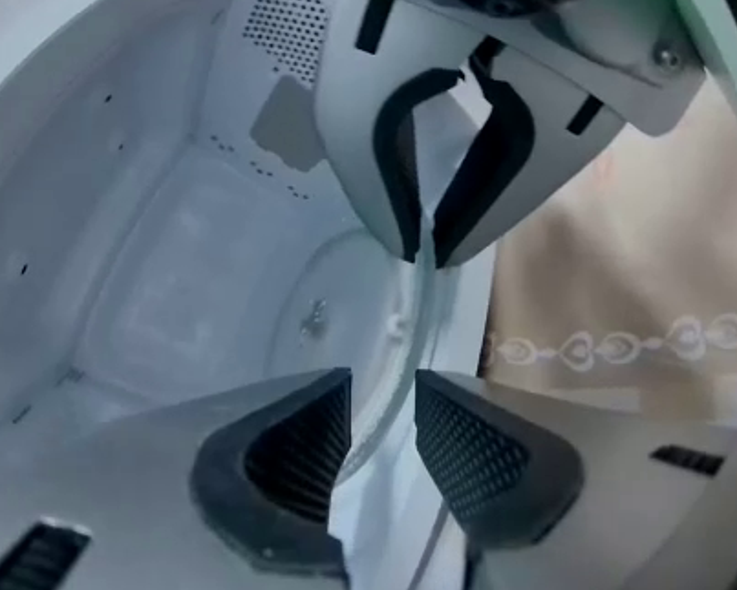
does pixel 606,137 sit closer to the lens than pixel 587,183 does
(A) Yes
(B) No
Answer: A
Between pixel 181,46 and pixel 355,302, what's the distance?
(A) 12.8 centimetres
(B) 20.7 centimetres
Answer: B
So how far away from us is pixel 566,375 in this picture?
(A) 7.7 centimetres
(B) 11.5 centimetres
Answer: B
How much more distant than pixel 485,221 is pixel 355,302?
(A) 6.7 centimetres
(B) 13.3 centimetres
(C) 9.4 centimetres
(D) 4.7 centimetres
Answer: C
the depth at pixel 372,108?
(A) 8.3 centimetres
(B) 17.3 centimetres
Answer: A
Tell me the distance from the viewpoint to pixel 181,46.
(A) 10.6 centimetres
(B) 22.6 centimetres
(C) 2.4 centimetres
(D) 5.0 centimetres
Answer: A
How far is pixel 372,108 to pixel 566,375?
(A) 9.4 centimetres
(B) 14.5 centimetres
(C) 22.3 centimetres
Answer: B
